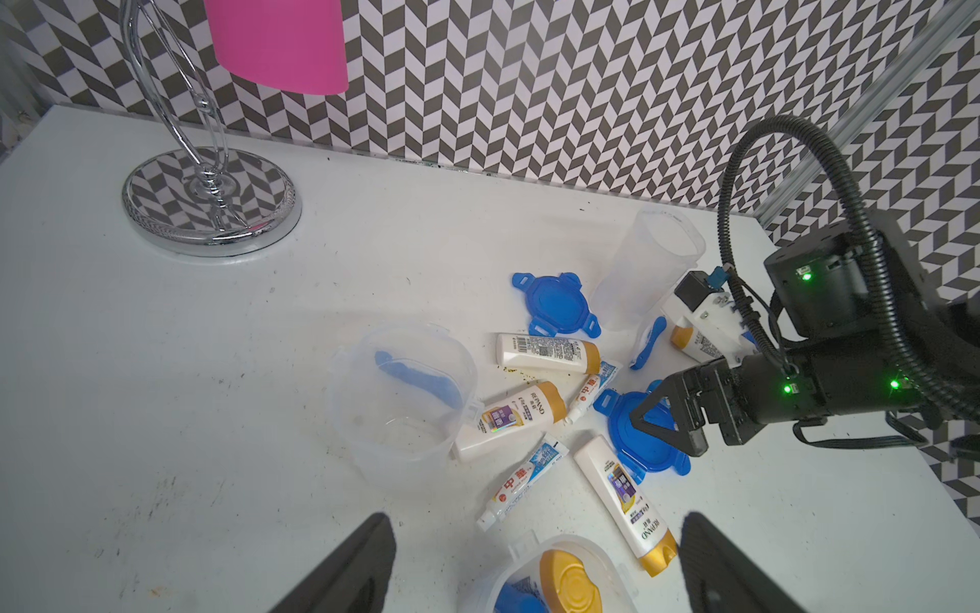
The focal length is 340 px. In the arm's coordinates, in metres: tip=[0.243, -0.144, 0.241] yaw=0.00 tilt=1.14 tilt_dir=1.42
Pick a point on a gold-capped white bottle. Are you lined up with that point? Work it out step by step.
Gold-capped white bottle: pixel (570, 581)
Going straight down, the gripper lands at: (433, 577)
Offset right in the picture ≈ 0.063 m
Offset up in the picture ≈ -0.007 m
Picture right, in the arm's axes = (cos(yaw), sin(yaw)) = (cos(0.00), sin(0.00)) = (1.000, 0.000)
Picture up, in the arm's axes = (-sin(yaw), cos(yaw)) = (0.000, 1.000)
Move = offset right × picture right + offset up × picture up = 0.063 × (1.000, 0.000) + (-0.007) × (0.000, 1.000) = (0.063, -0.007) m
New position = tip + move = (0.243, -0.144) + (0.063, -0.007) = (0.306, -0.151) m
Distance to move = √(0.063² + (-0.007)²) = 0.063 m
Lined up (within 0.02 m)? 0.063 ≥ 0.02, so no
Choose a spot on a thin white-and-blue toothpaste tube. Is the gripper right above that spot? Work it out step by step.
Thin white-and-blue toothpaste tube: pixel (521, 479)
Going straight down, the gripper lands at: (433, 577)
Offset right in the picture ≈ 0.069 m
Offset up in the picture ≈ 0.069 m
Picture right, in the arm's axes = (cos(yaw), sin(yaw)) = (cos(0.00), sin(0.00)) = (1.000, 0.000)
Picture up, in the arm's axes = (-sin(yaw), cos(yaw)) = (0.000, 1.000)
Move = offset right × picture right + offset up × picture up = 0.069 × (1.000, 0.000) + 0.069 × (0.000, 1.000) = (0.069, 0.069) m
New position = tip + move = (0.243, -0.144) + (0.069, 0.069) = (0.312, -0.075) m
Distance to move = √(0.069² + 0.069²) = 0.098 m
Lined up (within 0.02 m)? 0.098 ≥ 0.02, so no
